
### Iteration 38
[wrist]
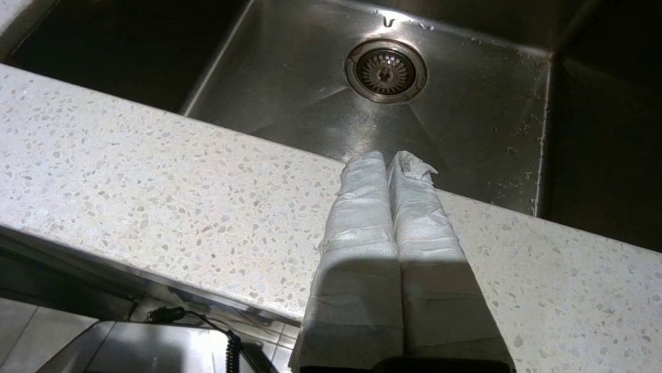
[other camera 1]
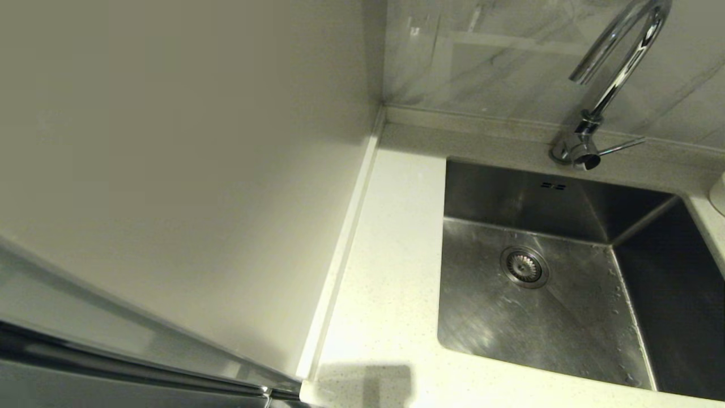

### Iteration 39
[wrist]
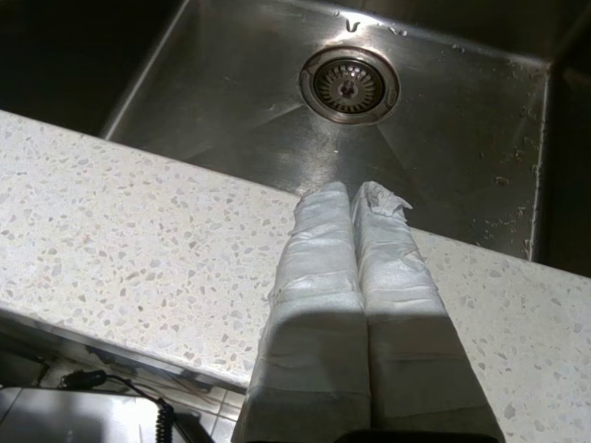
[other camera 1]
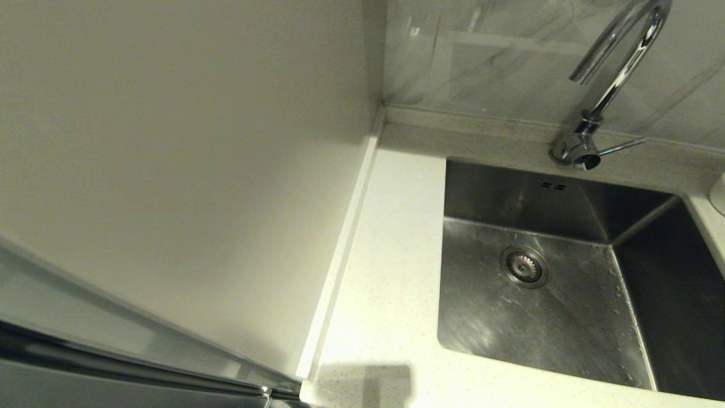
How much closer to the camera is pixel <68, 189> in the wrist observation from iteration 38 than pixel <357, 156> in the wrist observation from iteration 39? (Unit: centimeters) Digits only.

28.9

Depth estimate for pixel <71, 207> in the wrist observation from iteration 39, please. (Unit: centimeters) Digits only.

23.5

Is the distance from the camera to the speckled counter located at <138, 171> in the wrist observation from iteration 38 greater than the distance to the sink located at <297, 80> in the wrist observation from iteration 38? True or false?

false

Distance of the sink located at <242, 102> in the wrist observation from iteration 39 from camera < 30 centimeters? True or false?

false

